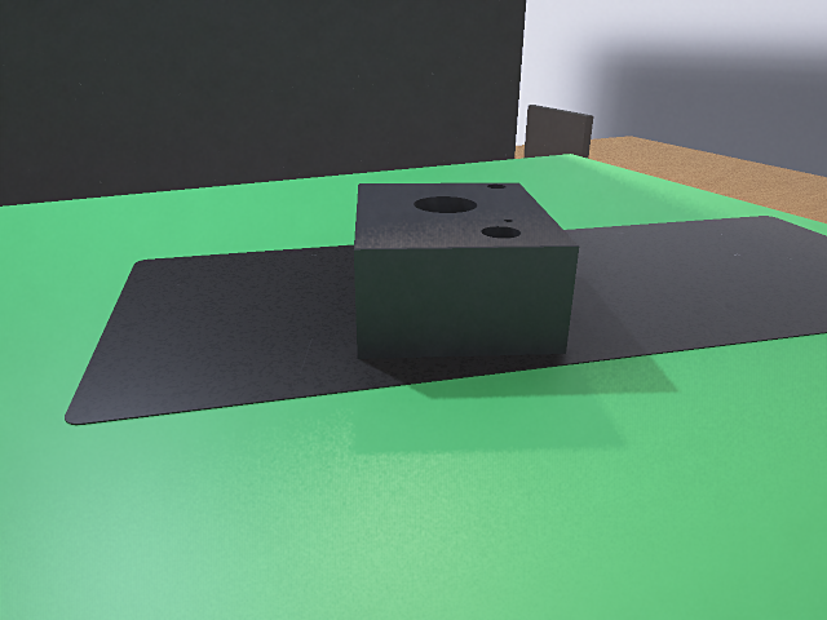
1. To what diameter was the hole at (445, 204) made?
Roughly 4 cm
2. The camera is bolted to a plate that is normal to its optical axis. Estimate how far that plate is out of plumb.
Roughly 25°
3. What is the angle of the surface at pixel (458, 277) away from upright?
Roughly 0°
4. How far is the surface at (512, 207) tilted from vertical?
Roughly 90°
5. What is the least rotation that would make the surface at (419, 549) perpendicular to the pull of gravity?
Roughly 0°
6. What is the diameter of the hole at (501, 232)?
Roughly 2 cm
